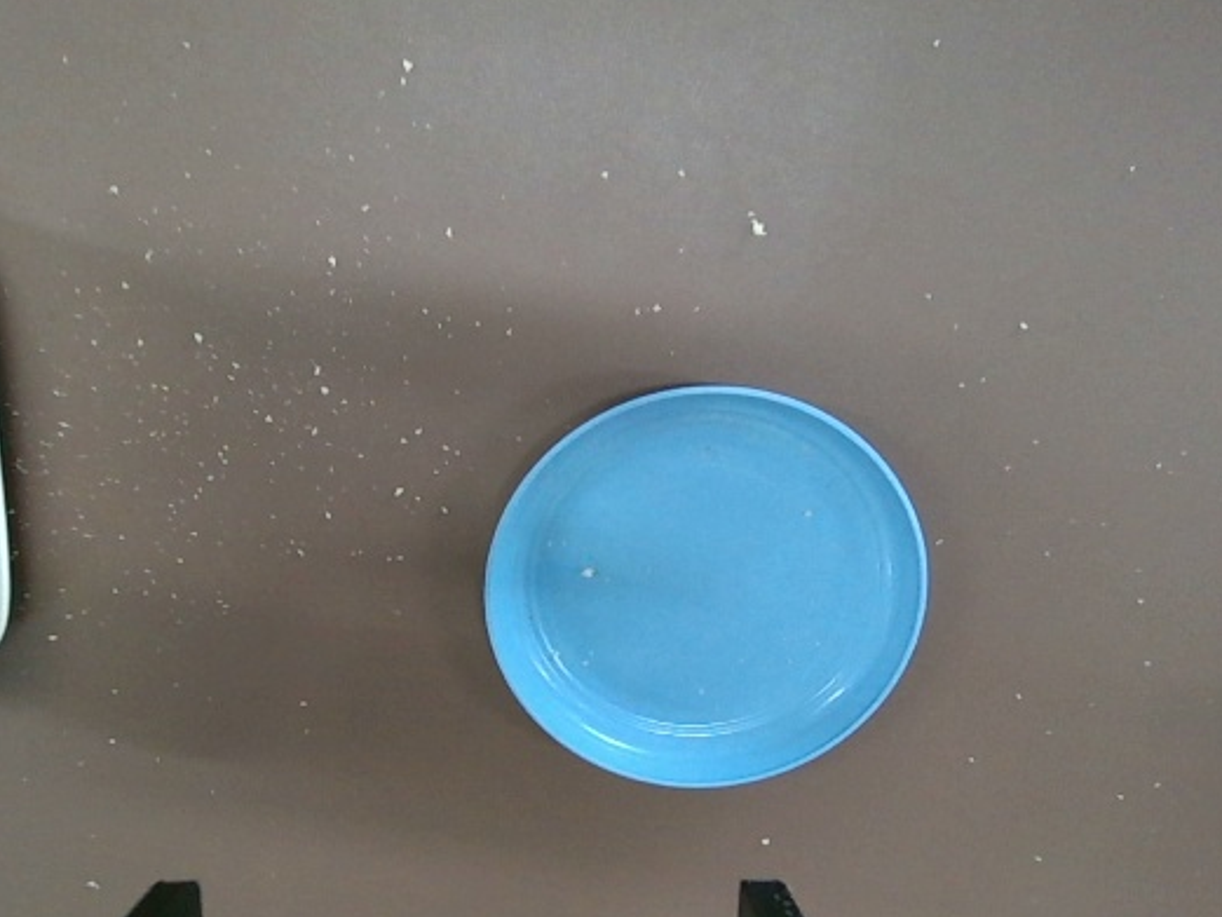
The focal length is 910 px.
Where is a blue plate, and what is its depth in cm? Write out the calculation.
Location: (707, 571)
Opposite edges: (486, 586), (925, 586)
Apparent span = 925 - 486 = 439 px
Actual span ≈ 19.6 cm
Depth = focal length · actual span / apparent span = 910 · 19.6 / 439 = 40.6 cm
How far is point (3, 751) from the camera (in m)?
0.49
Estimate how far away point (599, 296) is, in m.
0.39
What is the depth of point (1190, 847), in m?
0.48
